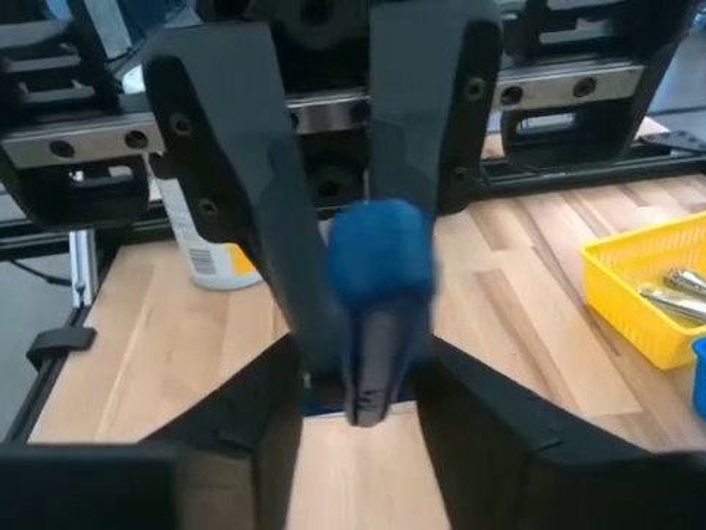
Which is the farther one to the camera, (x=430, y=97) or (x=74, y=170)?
(x=74, y=170)

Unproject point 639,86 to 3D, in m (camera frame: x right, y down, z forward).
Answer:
(0.077, -0.048, 0.134)

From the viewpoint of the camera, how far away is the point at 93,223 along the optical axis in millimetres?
142

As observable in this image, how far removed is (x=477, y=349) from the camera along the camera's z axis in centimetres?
40.7

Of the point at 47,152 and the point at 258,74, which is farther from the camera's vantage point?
the point at 47,152

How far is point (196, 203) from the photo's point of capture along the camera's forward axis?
4.95 inches

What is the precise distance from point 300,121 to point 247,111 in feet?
0.097

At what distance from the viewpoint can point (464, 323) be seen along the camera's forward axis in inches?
17.06

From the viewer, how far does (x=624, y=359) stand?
0.388 meters

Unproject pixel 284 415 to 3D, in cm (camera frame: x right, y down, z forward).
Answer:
(-1.1, 2.5, 7.7)

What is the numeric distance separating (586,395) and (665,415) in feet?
0.166

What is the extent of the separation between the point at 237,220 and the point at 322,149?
34mm

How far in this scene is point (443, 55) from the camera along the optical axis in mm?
103

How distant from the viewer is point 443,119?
101 millimetres

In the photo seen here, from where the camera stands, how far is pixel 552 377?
379 millimetres

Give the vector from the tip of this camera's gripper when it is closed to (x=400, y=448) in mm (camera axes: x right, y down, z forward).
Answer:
(29, 110, 230)

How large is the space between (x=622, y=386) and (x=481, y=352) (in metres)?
0.104

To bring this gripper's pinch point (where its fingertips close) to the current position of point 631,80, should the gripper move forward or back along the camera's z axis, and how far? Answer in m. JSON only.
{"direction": "forward", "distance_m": 0.023}

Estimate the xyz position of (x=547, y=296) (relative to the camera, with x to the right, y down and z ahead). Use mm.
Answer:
(179, 29, 451)

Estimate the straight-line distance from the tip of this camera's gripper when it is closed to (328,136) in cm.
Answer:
6.5

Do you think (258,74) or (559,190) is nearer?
(258,74)

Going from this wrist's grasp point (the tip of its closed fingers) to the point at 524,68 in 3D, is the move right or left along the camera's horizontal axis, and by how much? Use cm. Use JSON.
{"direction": "right", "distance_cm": 4.3}

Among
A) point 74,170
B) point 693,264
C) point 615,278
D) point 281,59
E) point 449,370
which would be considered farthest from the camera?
point 693,264

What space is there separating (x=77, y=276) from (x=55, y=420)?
0.582ft

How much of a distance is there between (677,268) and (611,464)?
49.1cm

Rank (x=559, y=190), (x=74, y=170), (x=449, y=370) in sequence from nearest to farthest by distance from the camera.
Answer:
1. (x=449, y=370)
2. (x=74, y=170)
3. (x=559, y=190)

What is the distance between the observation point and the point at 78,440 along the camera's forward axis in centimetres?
35.9
